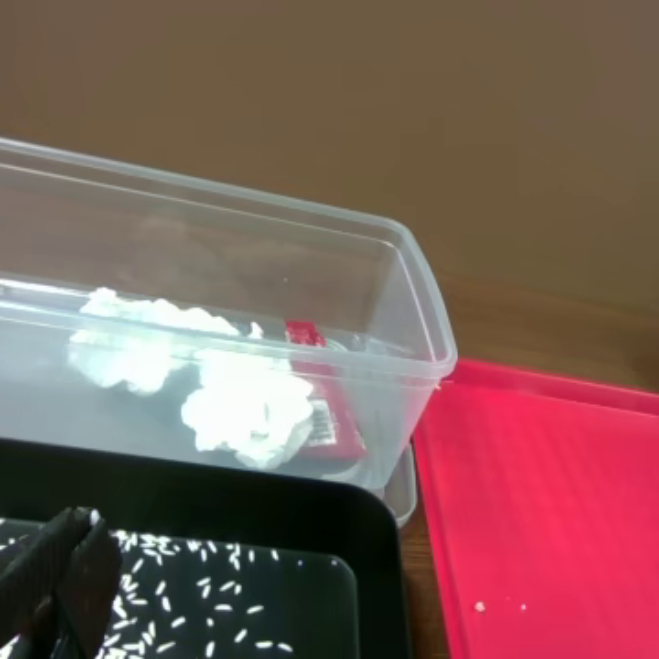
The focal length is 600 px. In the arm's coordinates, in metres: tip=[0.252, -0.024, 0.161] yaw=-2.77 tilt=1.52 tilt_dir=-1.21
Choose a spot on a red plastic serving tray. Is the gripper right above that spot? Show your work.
Red plastic serving tray: at (573, 467)
Spot straight below the gripper: below the picture
Offset right in the picture ≈ 0.172 m
Offset up in the picture ≈ 0.249 m
Picture right, in the arm's axes = (cos(yaw), sin(yaw)) = (cos(-2.77), sin(-2.77)) = (-0.932, -0.363)
Picture up, in the arm's axes = (-sin(yaw), cos(yaw)) = (0.363, -0.932)
Move = offset right · picture right + offset up · picture up = 0.172 · (-0.932, -0.363) + 0.249 · (0.363, -0.932) = (-0.070, -0.295) m
Goal = tip + move = (0.252, -0.024) + (-0.070, -0.295) = (0.182, -0.319) m
Distance to move = √((-0.070)² + (-0.295)²) = 0.303 m
Lined up (within 0.02 m)? 0.303 ≥ 0.02, so no
